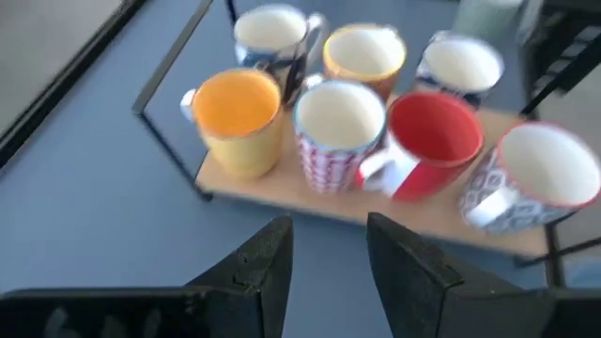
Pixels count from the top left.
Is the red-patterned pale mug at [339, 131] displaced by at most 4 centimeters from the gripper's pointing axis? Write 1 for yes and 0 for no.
1
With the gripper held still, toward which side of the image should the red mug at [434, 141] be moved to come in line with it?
left
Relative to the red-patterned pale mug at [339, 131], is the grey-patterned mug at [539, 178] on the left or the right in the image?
right
